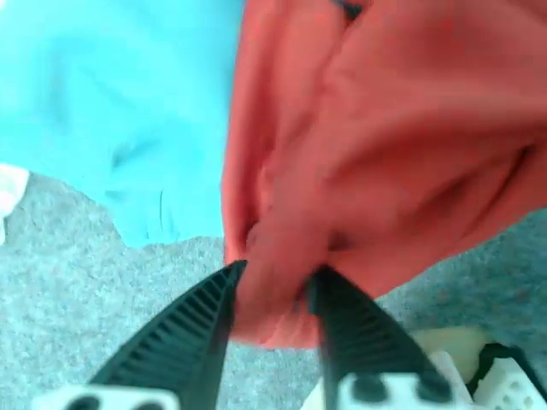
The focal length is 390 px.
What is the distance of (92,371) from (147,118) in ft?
0.617

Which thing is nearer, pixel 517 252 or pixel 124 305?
pixel 517 252

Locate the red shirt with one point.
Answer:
(384, 136)

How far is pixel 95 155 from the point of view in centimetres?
19.0

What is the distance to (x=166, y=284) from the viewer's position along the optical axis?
24.2 centimetres

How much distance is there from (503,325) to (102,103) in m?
0.231

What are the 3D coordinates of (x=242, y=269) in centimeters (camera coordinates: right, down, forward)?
(-1.0, 2.1, 12.6)

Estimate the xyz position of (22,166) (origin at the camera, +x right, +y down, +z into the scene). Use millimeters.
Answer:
(-132, -21, 205)

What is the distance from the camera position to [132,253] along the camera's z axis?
0.795 ft

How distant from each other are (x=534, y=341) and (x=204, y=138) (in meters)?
0.202

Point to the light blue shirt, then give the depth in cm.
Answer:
(111,111), 17.4 cm

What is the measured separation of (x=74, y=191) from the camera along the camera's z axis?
0.792 feet

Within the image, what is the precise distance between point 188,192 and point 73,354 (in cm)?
15.5

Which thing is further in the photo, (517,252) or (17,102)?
(517,252)

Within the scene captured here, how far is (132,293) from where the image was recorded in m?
0.248

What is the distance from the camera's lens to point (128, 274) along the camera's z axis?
0.806 ft

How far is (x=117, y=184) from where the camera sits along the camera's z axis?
197 millimetres

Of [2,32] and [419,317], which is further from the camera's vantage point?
[419,317]

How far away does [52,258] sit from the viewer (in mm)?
253
